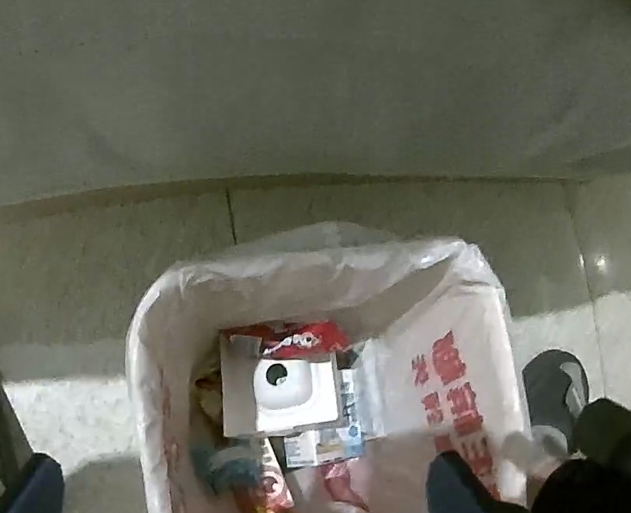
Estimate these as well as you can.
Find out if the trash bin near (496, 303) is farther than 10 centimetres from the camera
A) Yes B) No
A
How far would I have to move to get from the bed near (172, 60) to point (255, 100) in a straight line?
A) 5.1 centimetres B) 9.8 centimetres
A
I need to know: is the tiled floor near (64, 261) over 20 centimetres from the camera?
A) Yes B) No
A
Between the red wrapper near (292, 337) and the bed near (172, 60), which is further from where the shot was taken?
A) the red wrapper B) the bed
A
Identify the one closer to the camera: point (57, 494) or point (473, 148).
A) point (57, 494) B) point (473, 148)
A
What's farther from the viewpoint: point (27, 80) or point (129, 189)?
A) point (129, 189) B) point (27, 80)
A
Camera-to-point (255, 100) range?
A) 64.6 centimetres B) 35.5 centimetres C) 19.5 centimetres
C
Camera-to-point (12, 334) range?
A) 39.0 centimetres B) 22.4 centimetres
A
